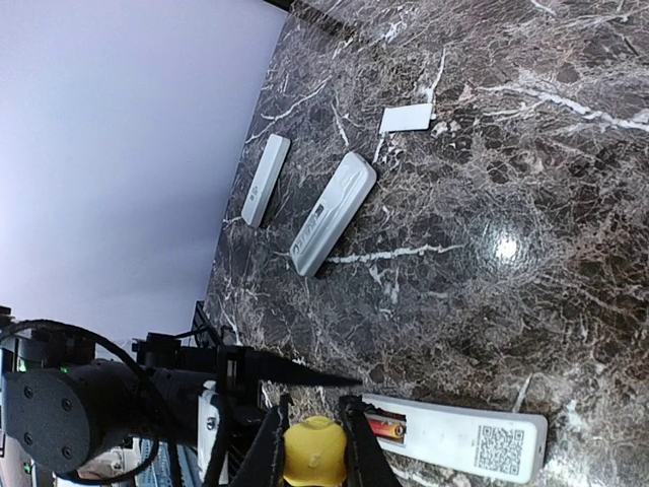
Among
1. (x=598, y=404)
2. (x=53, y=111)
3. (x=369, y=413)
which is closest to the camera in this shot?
(x=598, y=404)

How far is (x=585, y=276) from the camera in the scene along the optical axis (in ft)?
0.48

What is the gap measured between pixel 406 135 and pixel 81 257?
633 millimetres

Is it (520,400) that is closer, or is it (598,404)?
(598,404)

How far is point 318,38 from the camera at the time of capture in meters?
0.48

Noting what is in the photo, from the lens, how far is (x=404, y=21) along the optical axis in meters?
0.31

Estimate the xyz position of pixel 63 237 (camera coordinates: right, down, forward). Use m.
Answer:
(-0.495, -0.012, 0.560)

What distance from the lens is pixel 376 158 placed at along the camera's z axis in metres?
0.31

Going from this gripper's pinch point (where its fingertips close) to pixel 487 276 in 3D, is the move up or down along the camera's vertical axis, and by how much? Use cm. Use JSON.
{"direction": "up", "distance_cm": 3.2}

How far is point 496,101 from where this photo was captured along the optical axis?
0.21m

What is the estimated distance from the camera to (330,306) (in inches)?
12.98

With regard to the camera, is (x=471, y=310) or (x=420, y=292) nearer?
(x=471, y=310)

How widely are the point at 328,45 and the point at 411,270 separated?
14.63 inches

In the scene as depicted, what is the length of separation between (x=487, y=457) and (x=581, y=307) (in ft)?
0.31

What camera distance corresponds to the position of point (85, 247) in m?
0.59

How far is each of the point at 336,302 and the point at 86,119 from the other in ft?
1.94

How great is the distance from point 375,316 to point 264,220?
27.3 cm

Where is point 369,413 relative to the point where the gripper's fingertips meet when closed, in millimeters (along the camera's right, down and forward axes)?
(39, 71, 137)

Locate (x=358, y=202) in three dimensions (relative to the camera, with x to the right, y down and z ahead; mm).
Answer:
(39, -38, 312)

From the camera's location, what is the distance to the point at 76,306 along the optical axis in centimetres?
59.3

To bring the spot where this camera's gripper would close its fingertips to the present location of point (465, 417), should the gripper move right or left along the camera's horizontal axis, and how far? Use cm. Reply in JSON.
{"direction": "right", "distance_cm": 8.5}

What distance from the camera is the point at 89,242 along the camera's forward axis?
1.935ft

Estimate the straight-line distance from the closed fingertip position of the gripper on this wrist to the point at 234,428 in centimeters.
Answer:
5.3

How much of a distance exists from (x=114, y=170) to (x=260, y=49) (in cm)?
41.0

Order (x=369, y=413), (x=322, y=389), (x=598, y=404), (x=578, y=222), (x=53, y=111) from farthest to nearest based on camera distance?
(x=53, y=111) → (x=322, y=389) → (x=369, y=413) → (x=578, y=222) → (x=598, y=404)

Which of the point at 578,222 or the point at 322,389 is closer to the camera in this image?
the point at 578,222

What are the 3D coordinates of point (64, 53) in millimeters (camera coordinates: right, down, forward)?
(-494, -376, 489)
